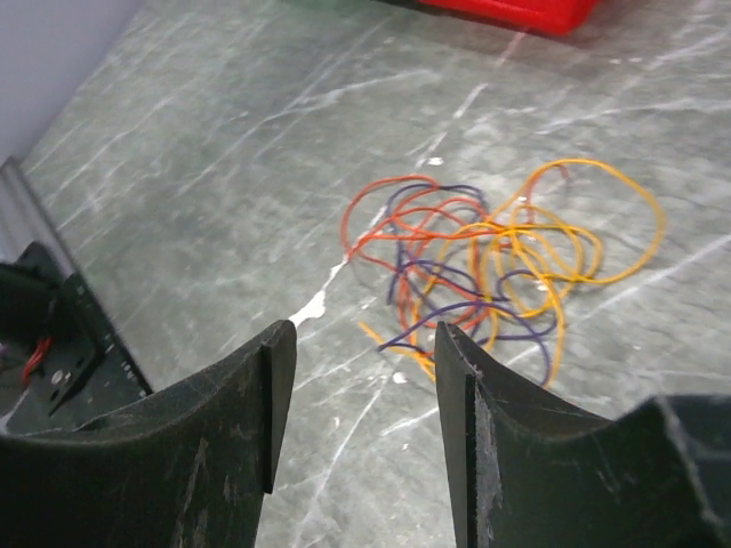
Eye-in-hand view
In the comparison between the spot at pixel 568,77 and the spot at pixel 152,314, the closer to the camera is the spot at pixel 568,77.
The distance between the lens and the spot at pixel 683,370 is 21.8 cm.
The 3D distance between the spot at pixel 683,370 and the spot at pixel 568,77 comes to 18.5 cm.
